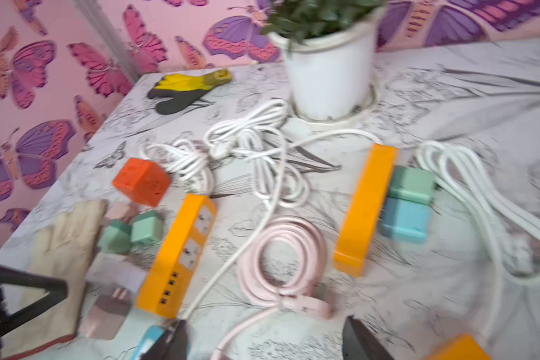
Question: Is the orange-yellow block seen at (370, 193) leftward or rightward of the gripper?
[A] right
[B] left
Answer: [A] right

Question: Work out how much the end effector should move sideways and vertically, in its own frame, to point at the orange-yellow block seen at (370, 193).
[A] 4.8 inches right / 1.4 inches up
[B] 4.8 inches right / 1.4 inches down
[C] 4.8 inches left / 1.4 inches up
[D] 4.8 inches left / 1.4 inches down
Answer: [B] 4.8 inches right / 1.4 inches down

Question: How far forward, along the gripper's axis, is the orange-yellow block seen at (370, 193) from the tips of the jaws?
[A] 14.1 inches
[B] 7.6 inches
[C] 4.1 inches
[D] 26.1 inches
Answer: [B] 7.6 inches

